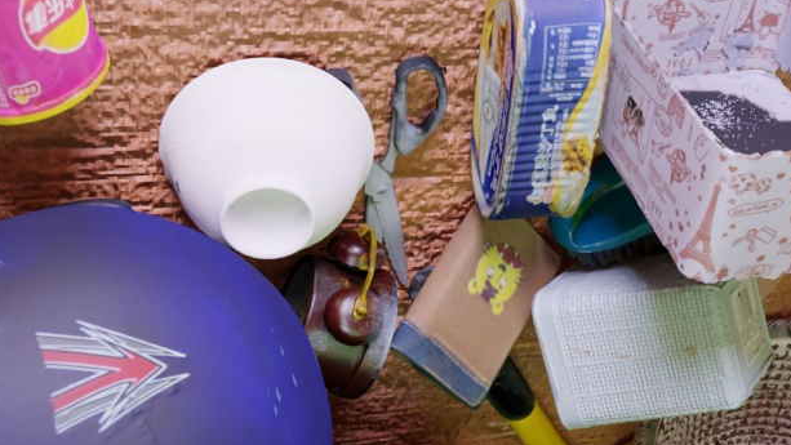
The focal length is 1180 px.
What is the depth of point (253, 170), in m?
0.597
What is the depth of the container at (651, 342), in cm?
71.3
